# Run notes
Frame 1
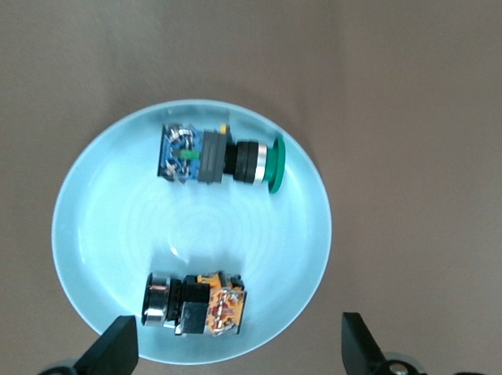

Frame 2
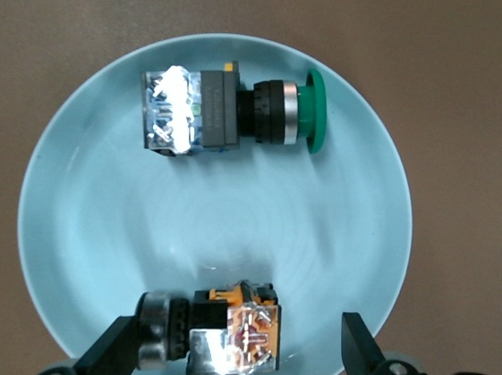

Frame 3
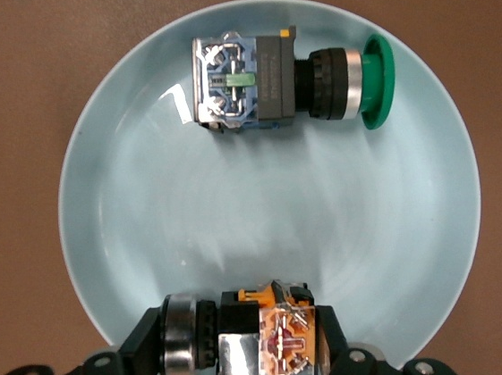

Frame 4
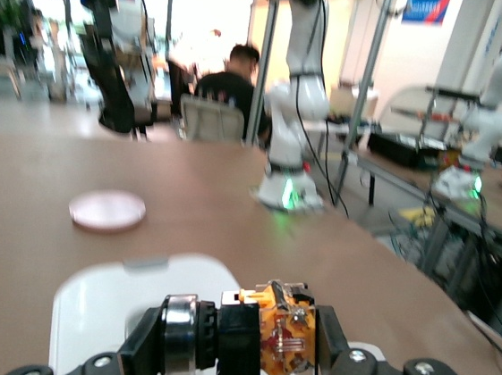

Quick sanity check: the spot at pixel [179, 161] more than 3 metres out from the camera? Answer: No
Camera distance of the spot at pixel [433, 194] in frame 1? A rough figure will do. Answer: 0.28 metres
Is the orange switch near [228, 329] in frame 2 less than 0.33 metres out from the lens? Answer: Yes
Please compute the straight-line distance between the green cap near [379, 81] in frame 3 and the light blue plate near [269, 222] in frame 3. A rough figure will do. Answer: 0.08 metres
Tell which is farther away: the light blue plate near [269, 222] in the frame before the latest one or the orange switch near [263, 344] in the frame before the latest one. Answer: The light blue plate
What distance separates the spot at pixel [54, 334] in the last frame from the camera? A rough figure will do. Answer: 0.39 metres
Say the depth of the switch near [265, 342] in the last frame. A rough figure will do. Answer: 0.14 metres
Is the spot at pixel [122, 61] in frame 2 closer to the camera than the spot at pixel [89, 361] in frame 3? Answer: No
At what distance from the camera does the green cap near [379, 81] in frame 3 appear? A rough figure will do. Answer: 0.14 metres
